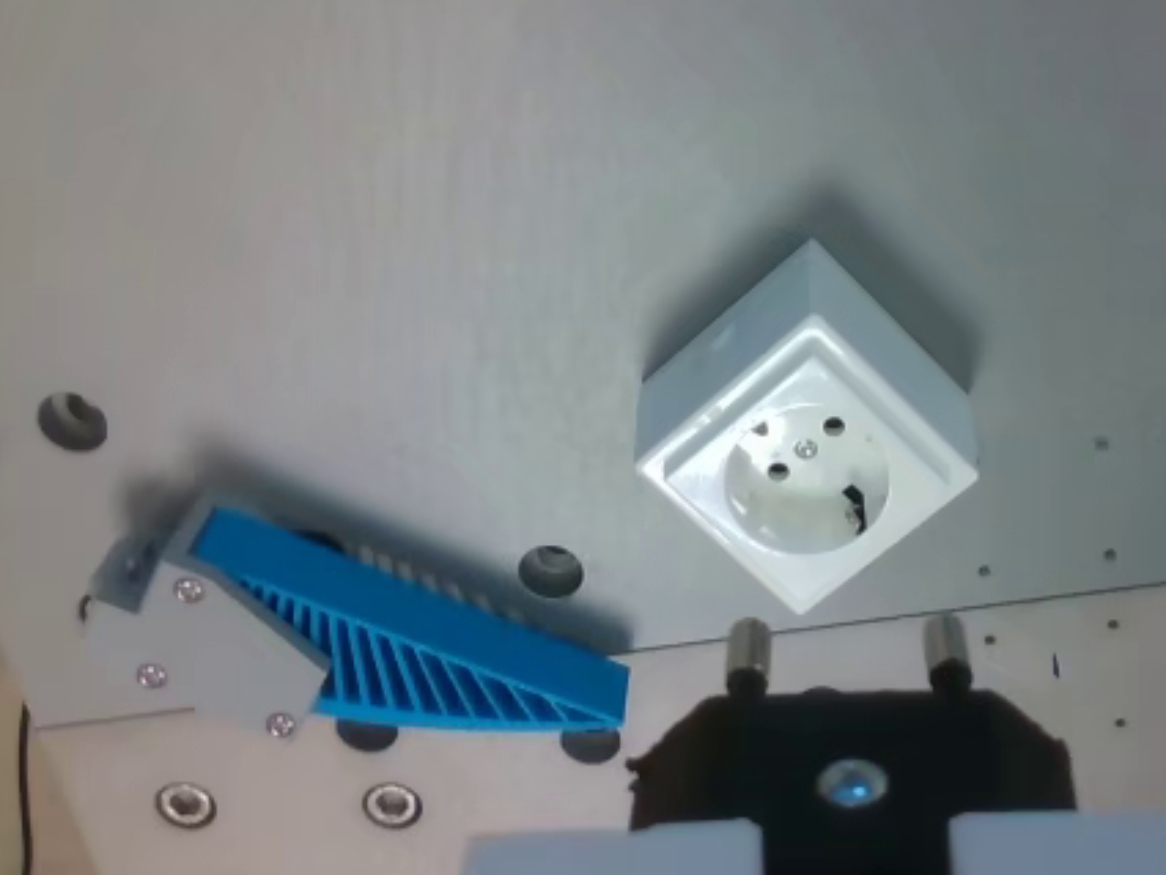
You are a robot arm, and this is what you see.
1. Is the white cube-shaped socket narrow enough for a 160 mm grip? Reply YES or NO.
YES.
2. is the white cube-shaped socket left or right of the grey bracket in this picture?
Right.
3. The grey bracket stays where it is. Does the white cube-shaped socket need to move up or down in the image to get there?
Down.
